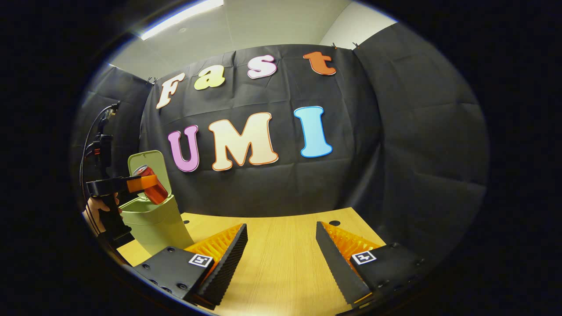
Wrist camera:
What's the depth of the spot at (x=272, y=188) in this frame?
0.771 m
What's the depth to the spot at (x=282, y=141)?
0.756 m
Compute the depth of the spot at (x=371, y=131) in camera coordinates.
0.737 m
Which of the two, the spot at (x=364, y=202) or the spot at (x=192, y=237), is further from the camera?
the spot at (x=364, y=202)
